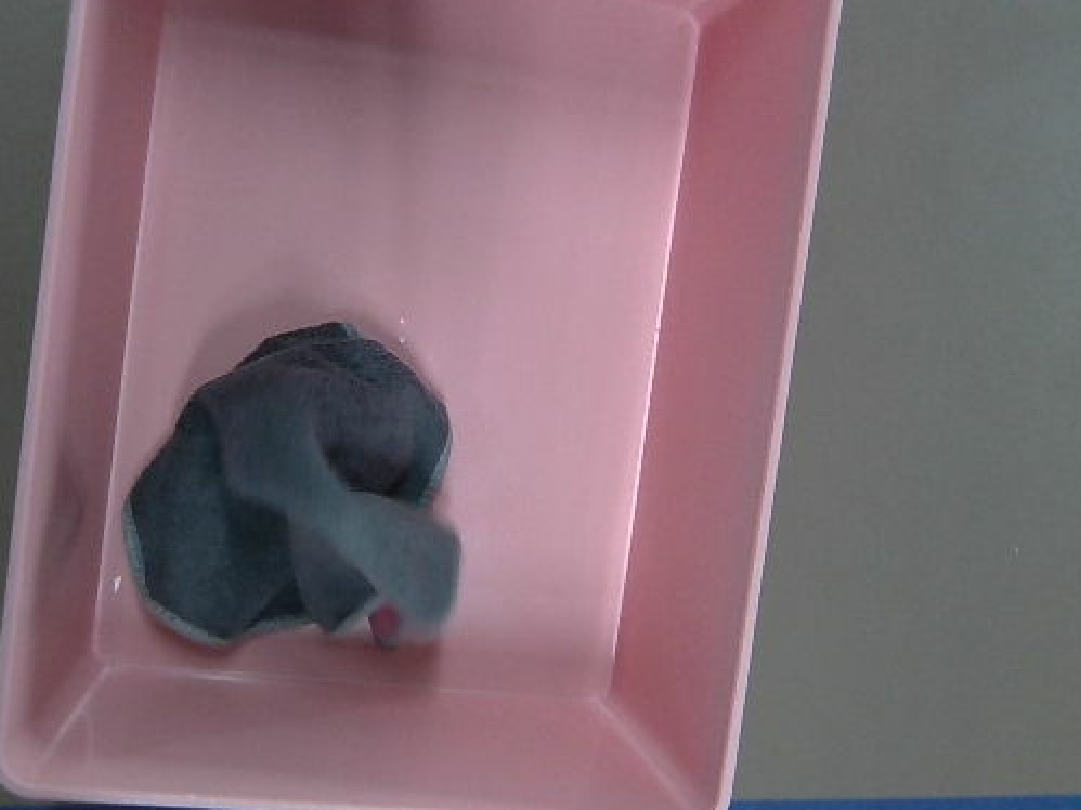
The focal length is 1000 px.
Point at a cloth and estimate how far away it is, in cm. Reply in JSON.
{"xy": [267, 468], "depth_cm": 33.6}
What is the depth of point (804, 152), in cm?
33.9
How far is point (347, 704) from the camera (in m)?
0.41
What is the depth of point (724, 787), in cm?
34.2
